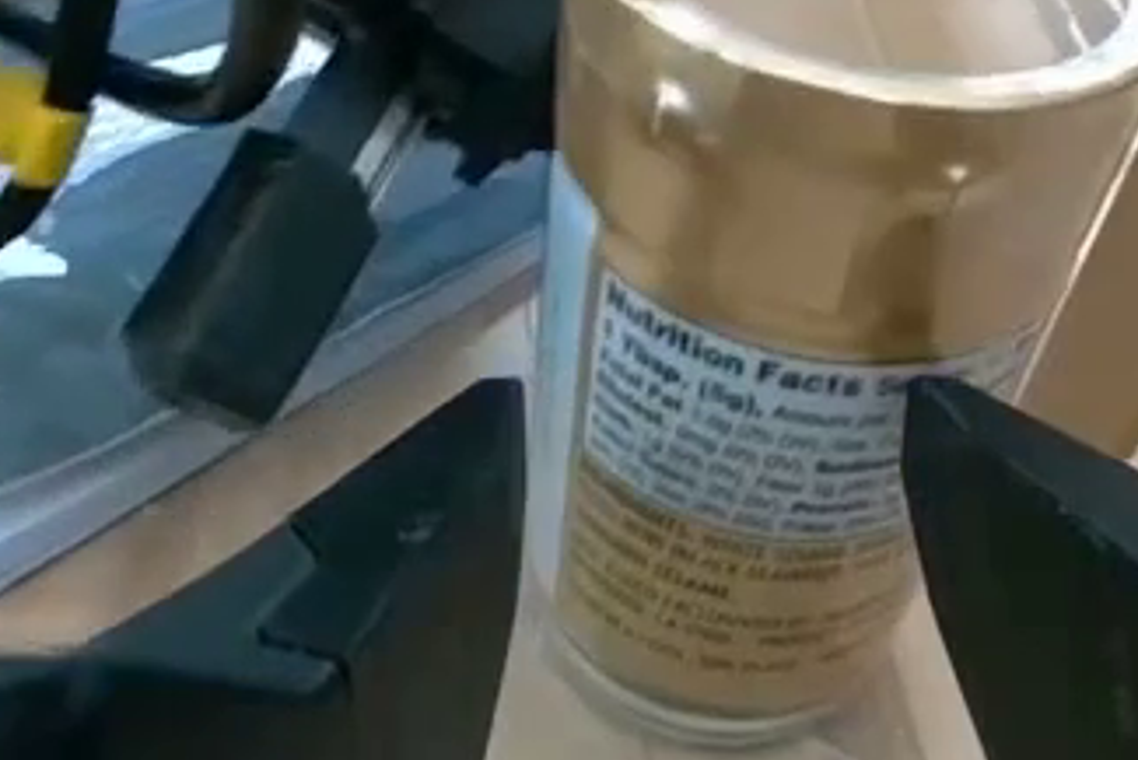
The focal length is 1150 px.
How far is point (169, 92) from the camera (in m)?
0.137
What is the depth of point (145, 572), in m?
0.171
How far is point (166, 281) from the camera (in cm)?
13.6
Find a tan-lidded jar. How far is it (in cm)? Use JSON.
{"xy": [814, 285], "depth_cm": 10.8}
